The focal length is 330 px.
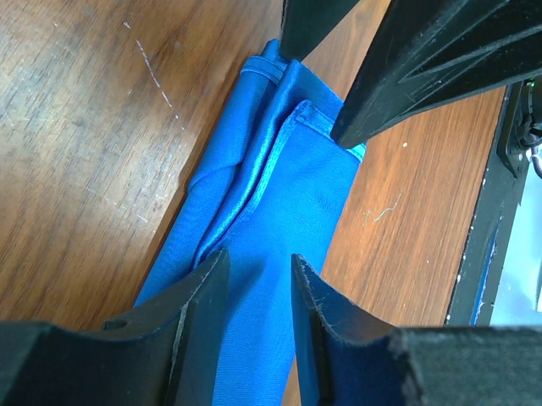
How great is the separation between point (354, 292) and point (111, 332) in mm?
190

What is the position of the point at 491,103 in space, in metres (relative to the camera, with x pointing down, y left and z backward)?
(-0.117, -0.246, -0.373)

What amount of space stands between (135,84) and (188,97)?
2.2 centimetres

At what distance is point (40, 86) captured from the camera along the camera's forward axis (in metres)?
0.109

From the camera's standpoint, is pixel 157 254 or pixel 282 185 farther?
pixel 282 185

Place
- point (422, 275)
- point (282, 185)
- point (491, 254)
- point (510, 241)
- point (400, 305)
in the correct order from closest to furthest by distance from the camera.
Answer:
point (282, 185)
point (400, 305)
point (422, 275)
point (491, 254)
point (510, 241)

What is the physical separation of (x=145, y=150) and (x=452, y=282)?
12.81 inches

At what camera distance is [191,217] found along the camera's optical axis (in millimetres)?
139

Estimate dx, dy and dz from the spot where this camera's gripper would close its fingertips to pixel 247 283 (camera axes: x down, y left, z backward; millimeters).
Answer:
(13, 6, -9)

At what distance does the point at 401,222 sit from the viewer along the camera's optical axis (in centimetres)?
26.3

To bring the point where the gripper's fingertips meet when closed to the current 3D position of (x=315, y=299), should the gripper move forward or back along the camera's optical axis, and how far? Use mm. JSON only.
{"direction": "back", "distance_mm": 56}

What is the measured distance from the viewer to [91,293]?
0.123 m

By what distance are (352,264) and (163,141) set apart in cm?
14.9

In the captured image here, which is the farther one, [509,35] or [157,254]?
[157,254]

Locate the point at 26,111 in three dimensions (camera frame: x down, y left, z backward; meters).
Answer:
(-0.031, 0.082, -0.107)

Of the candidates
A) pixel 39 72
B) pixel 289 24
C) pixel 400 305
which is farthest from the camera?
pixel 400 305

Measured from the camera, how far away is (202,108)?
147 mm

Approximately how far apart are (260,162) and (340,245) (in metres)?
0.097

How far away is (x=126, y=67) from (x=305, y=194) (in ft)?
0.319

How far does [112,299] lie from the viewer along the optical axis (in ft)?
0.421

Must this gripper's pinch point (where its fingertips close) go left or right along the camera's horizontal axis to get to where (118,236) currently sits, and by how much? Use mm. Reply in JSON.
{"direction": "left", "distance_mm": 53}

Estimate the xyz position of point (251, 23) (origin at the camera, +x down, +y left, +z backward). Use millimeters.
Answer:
(-89, 12, -160)

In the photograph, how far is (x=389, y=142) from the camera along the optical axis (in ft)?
0.802

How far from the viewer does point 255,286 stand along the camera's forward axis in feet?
0.522

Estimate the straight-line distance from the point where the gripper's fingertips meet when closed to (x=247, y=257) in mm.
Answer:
9

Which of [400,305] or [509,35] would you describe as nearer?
[509,35]

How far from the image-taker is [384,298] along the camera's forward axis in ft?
0.834
